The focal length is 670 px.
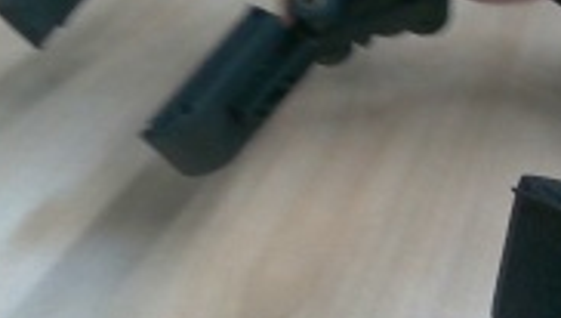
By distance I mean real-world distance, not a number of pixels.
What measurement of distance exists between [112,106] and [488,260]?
0.15 m

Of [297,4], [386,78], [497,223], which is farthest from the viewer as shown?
[386,78]

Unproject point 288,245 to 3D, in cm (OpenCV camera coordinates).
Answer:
(0.2, 3.0, 23.6)

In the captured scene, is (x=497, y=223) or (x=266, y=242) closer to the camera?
(x=266, y=242)

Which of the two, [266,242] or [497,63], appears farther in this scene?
[497,63]

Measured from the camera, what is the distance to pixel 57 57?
27.8cm

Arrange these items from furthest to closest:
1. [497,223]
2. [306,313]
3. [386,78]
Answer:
[386,78]
[497,223]
[306,313]

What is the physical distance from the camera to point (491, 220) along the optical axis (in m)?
0.27

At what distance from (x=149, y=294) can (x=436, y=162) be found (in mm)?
136

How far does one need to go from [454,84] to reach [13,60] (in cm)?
20.0

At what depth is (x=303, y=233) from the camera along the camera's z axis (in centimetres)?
24.1

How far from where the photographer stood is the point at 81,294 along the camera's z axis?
7.89 inches

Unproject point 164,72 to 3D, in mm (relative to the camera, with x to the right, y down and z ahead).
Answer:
(-50, -37, 287)

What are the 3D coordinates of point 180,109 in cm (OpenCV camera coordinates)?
(-2.3, -1.1, 15.3)

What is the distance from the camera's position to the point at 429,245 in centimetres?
25.2

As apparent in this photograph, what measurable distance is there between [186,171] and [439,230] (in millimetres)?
127

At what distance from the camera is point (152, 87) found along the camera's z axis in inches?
10.92

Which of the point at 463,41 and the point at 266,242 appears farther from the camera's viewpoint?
the point at 463,41

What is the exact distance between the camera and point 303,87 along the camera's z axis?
11.87 inches

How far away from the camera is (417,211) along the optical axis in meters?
0.26

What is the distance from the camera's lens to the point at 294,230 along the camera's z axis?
24.1 centimetres

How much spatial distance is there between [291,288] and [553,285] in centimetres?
13.7

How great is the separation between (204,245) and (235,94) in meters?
0.08
